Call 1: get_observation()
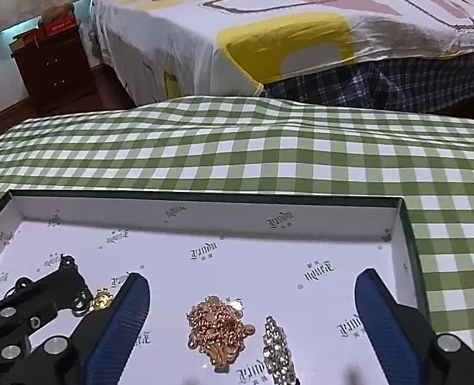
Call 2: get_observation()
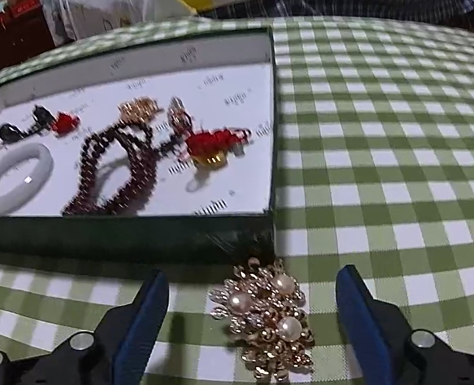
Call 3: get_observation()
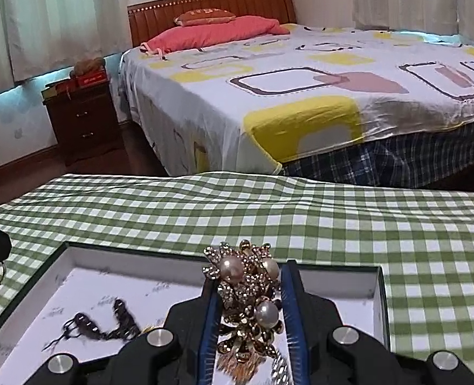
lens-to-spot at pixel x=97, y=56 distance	2077 mm
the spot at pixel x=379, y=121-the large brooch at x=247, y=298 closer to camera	the large brooch at x=247, y=298
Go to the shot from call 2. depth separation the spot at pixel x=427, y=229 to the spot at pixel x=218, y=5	367 mm
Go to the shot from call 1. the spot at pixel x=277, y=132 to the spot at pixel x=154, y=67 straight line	508 mm
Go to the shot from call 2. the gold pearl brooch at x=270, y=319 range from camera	112 mm
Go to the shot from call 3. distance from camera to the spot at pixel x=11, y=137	2081 mm
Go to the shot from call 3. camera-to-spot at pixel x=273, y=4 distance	2465 mm
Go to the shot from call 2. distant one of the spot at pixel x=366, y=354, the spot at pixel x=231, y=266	the spot at pixel x=231, y=266
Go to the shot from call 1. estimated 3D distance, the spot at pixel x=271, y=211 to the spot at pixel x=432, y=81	617 mm
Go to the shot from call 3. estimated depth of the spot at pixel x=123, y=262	324 mm
